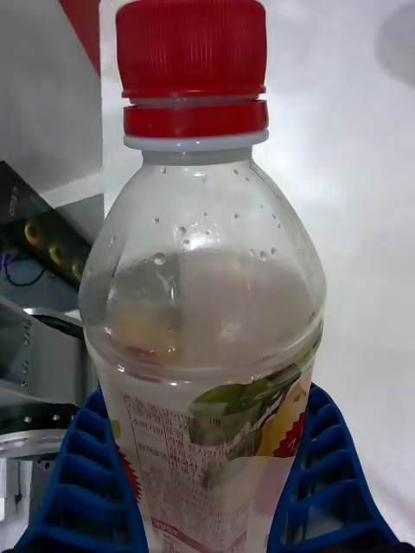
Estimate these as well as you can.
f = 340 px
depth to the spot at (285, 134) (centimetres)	39.9
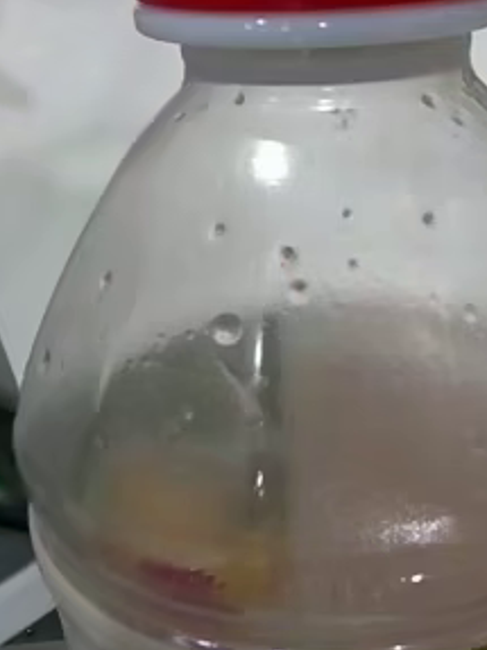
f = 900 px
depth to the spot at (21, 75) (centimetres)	60.8
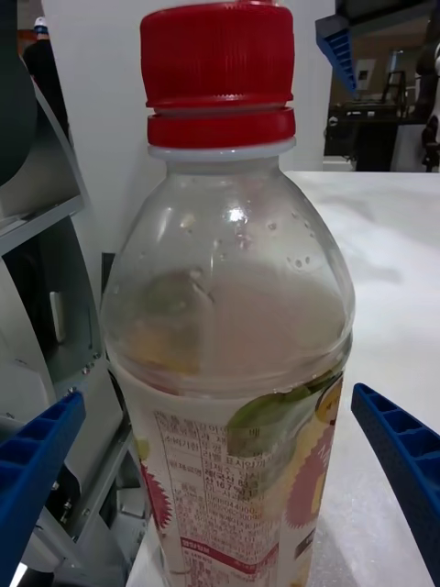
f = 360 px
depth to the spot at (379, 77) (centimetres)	360.1
